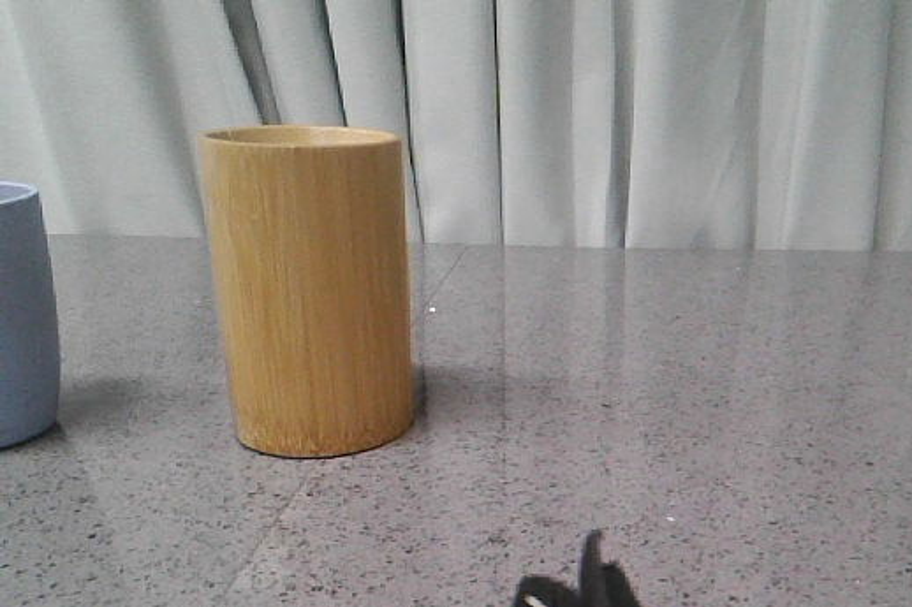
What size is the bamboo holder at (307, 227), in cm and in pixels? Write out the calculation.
Physical size ≈ 14.8 cm
Edges: (298, 127), (320, 455)
Size in pixels = √((320 − 298)² + (455 − 127)²) = 329 px
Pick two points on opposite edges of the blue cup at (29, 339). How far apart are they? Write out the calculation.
Physical size ≈ 10.7 cm
Edges: (29, 187), (29, 437)
Size in pixels = 437 − 187 = 250 px
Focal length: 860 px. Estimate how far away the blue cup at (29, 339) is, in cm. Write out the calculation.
Depth = focal length × physical size / size in pixels = 860 × 10.7 / 250 = 36.8 cm
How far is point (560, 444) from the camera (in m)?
0.389
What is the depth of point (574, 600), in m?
0.103
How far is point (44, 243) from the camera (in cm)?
37.9
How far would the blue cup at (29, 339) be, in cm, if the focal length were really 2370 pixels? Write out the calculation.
Depth = focal length × physical size / size in pixels = 2370 × 10.7 / 250 = 101.4 cm
